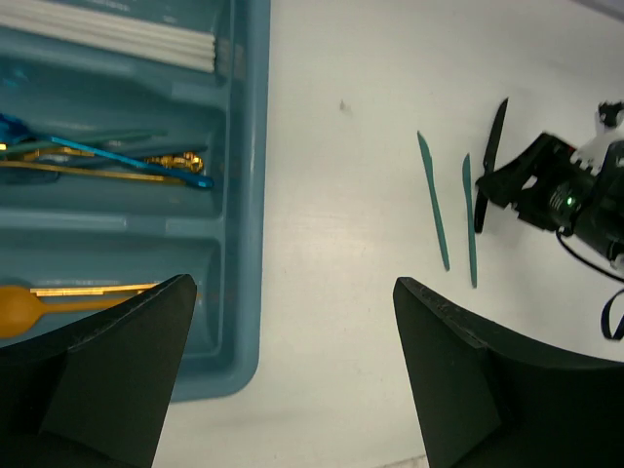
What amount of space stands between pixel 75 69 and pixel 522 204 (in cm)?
47.1

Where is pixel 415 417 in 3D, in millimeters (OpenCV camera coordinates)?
(138, 228, 484)

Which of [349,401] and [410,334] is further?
[349,401]

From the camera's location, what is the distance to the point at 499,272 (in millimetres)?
551

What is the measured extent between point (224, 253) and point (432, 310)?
256 millimetres

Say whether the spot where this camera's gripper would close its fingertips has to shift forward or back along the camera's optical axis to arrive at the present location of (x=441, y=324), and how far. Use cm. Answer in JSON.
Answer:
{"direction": "back", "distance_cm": 5.1}

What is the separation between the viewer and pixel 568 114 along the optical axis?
2.054 ft

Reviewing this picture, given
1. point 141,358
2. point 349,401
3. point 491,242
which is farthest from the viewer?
point 491,242

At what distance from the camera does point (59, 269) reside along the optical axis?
0.33 m

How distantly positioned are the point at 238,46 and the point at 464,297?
0.42 meters

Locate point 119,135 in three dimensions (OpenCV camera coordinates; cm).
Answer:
(-17.0, -9.4, 34.0)

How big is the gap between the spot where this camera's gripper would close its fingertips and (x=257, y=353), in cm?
18.4

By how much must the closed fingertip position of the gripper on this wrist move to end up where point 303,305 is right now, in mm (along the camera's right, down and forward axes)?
(0, 57, 279)

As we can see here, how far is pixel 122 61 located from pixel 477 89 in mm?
470

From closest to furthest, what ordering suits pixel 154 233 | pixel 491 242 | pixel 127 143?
pixel 154 233 → pixel 127 143 → pixel 491 242

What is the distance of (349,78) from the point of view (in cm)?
46.0

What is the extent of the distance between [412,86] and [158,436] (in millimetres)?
498

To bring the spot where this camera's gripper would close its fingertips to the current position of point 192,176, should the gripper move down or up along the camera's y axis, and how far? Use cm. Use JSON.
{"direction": "up", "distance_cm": 7.8}

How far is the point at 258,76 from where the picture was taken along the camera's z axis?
318 mm

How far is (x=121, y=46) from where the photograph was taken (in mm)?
349

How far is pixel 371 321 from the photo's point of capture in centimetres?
46.2

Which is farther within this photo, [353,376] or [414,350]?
[353,376]

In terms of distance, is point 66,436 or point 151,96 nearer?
point 66,436

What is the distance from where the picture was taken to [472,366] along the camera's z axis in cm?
8.1

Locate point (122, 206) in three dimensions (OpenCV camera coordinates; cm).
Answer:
(-17.2, -3.1, 35.2)

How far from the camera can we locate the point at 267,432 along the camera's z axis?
40.7 centimetres

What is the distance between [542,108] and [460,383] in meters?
0.66
